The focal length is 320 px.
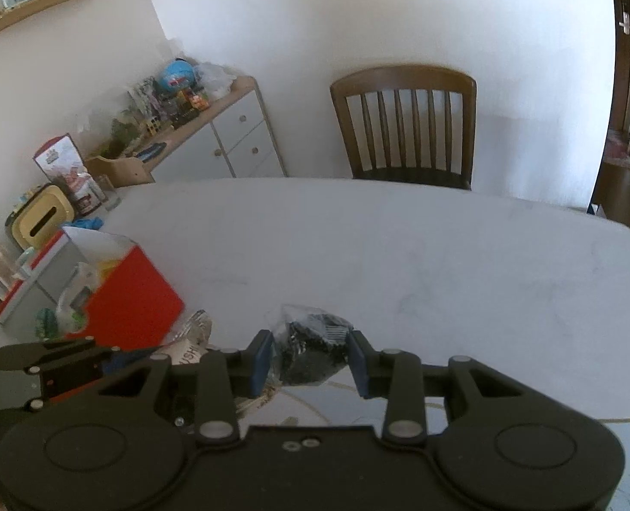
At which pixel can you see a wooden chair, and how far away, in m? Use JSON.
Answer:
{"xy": [405, 120], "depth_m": 0.931}

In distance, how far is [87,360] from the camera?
152 mm

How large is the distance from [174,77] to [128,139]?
1.078ft

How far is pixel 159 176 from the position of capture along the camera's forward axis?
73.1 centimetres

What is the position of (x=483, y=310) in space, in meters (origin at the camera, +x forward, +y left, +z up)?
(0.268, -0.158, -0.051)

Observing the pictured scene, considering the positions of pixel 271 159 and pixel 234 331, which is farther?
pixel 271 159

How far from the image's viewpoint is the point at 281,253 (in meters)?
0.390

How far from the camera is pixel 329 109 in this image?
1.052 metres

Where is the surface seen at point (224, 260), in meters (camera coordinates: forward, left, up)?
(0.409, 0.118, -0.006)

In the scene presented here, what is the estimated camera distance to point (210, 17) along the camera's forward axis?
2.879 feet

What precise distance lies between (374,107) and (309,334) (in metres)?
0.963

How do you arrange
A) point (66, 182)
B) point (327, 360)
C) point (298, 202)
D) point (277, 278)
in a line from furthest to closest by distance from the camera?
1. point (66, 182)
2. point (298, 202)
3. point (277, 278)
4. point (327, 360)

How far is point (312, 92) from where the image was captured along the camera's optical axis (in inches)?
40.26

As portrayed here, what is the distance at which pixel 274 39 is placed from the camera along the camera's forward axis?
90.5 cm

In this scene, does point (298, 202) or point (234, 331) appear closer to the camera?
point (234, 331)

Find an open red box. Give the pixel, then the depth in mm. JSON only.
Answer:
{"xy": [134, 296], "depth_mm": 295}

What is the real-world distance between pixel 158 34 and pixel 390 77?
924mm

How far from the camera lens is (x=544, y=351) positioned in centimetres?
22.0

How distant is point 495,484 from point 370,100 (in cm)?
103.5

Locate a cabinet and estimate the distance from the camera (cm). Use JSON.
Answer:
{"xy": [233, 133], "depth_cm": 97.7}
